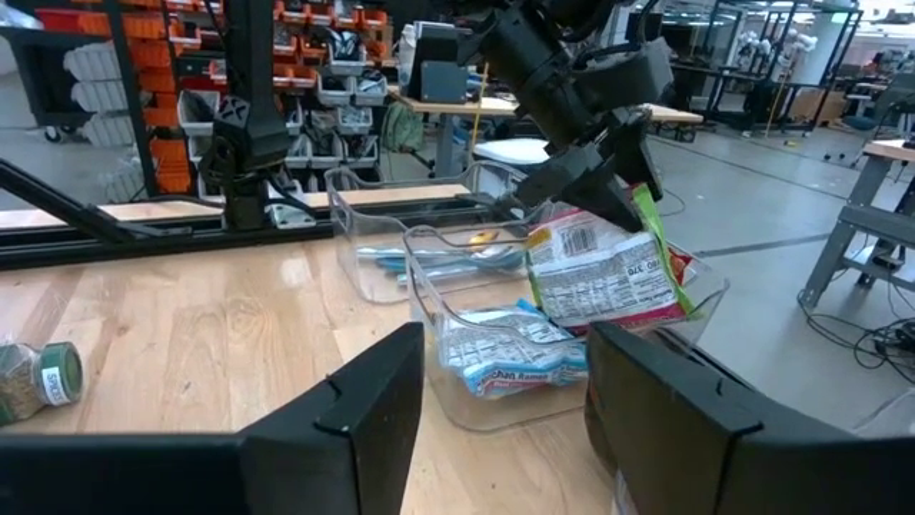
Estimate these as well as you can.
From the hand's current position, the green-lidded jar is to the left.
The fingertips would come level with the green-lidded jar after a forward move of 17.3 cm.
